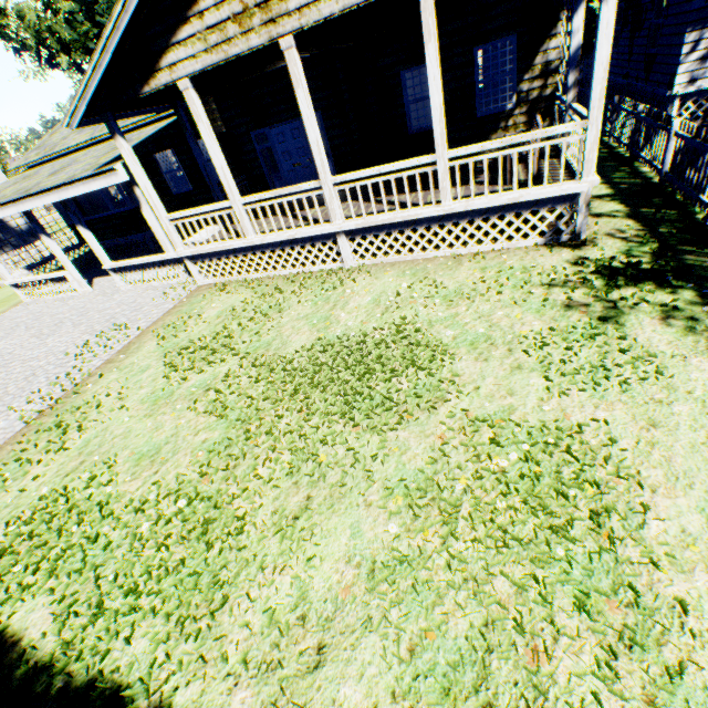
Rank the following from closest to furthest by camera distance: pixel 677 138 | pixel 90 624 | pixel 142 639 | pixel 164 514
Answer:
pixel 142 639
pixel 90 624
pixel 164 514
pixel 677 138

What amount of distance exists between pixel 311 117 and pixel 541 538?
7.87m

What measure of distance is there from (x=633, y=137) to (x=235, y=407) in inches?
485

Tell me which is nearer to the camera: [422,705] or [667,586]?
[422,705]

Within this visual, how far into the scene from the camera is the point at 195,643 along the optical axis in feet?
10.2

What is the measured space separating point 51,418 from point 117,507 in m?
3.59

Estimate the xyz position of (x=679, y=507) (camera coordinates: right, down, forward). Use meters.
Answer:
(2.76, 1.30, 3.00)

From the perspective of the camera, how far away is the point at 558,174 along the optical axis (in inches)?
295

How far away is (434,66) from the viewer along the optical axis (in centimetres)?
604

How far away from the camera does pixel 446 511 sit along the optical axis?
344 cm

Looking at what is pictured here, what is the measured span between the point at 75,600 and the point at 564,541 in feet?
15.8

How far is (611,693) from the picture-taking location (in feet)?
7.46

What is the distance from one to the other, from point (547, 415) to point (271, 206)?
11649 millimetres

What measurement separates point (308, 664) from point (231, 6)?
9505mm

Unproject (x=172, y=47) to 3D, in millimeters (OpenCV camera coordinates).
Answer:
(-3588, -6053, 6980)

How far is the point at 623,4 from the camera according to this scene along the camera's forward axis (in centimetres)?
1445

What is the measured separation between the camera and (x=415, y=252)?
8289mm

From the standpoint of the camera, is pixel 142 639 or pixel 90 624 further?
pixel 90 624

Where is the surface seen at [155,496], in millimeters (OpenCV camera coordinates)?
(-2564, 1835, 4570)

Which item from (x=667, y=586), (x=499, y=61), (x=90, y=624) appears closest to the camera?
(x=667, y=586)

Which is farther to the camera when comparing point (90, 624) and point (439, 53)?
point (439, 53)

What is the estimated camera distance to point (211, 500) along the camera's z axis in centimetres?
429

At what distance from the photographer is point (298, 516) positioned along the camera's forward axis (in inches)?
151
